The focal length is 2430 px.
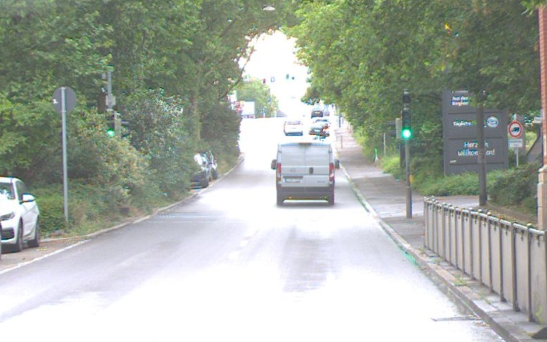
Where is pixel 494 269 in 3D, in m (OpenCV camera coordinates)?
(2.88, 1.27, 31.53)

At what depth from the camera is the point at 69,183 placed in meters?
58.4

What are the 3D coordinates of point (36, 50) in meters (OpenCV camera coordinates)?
(-5.34, -2.69, 55.05)

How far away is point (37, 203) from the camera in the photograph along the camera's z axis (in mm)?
47116

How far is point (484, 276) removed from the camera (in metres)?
32.5

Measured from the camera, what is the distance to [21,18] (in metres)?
52.7

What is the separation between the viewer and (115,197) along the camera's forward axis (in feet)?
190

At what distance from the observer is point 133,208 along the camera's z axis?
6434 cm

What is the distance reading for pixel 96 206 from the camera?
2095 inches

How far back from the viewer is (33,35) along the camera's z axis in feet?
180

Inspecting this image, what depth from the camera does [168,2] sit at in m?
72.2
